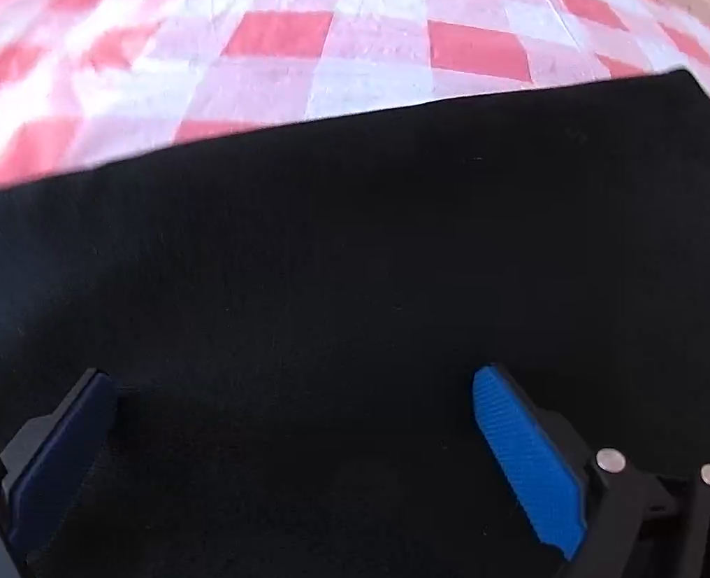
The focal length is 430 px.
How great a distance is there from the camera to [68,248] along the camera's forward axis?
0.381 feet

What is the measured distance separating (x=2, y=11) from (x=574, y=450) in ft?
1.653

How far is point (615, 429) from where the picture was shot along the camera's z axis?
101 mm

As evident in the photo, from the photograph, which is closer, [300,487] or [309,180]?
[300,487]

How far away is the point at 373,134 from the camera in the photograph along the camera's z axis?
5.37 inches

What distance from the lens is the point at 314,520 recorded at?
9.1 cm

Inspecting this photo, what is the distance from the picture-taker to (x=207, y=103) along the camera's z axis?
7.18 inches

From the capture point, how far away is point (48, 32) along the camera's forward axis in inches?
9.48

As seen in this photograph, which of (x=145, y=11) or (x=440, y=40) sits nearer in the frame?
(x=440, y=40)

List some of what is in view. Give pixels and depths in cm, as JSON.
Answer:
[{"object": "black pants", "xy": [297, 267], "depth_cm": 11.9}, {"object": "pink checked bedspread", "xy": [367, 22], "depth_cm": 21.8}]

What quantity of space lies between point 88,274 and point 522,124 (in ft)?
0.515

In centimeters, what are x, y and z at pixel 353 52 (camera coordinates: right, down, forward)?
(0.3, -12.3, 20.3)

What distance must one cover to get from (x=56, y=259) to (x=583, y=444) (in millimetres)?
153

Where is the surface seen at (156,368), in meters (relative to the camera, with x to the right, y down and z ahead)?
(-0.052, 0.022, 0.105)

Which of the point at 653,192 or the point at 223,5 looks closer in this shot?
the point at 653,192

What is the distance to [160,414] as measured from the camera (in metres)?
0.100

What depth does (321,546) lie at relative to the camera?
8.9 cm

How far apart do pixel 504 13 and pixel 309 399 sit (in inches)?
10.64
